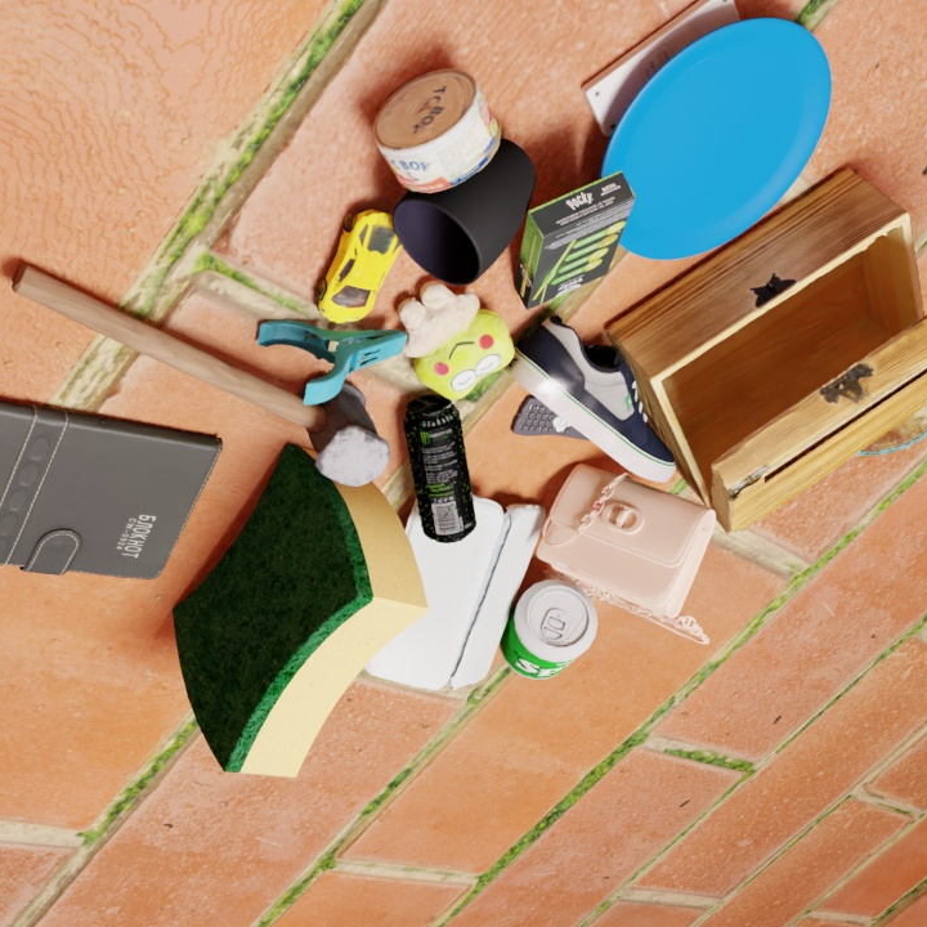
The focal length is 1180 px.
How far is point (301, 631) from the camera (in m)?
1.015
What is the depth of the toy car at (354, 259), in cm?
94.7
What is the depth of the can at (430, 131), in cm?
85.9
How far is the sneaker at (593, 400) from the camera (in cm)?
112.0
